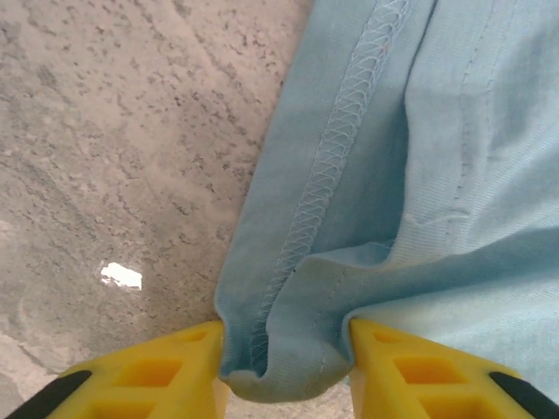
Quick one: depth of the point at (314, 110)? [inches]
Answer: The point at (314, 110) sits about 3.1 in away.
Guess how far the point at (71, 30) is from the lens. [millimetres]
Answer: 72 mm, roughly.
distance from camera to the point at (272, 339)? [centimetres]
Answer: The camera is 8.2 cm from the point at (272, 339).
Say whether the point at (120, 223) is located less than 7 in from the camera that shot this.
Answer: yep
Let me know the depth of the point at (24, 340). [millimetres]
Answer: The depth is 86 mm.
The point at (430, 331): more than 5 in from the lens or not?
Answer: nope
